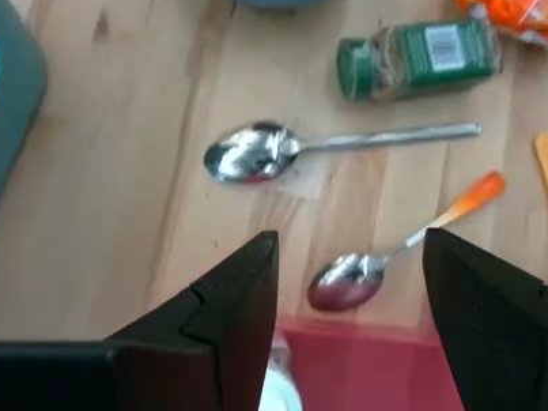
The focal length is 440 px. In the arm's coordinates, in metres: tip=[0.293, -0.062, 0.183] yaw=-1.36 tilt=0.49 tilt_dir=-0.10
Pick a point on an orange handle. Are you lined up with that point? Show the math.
Orange handle: at (457, 207)
Where the gripper would land: (281, 231)
Offset right in the picture ≈ 0.126 m
Offset up in the picture ≈ 0.017 m
Picture right, in the arm's axes = (cos(yaw), sin(yaw)) = (cos(-1.36), sin(-1.36)) = (0.209, -0.978)
Picture up, in the arm's axes = (-sin(yaw), cos(yaw)) = (0.978, 0.209)
Move = offset right × picture right + offset up × picture up = 0.126 × (0.209, -0.978) + 0.017 × (0.978, 0.209) = (0.043, -0.120) m
New position = tip + move = (0.293, -0.062) + (0.043, -0.120) = (0.336, -0.182) m
Distance to move = √(0.043² + (-0.120)²) = 0.127 m
Lined up (within 0.02 m)? 0.127 ≥ 0.02, so no
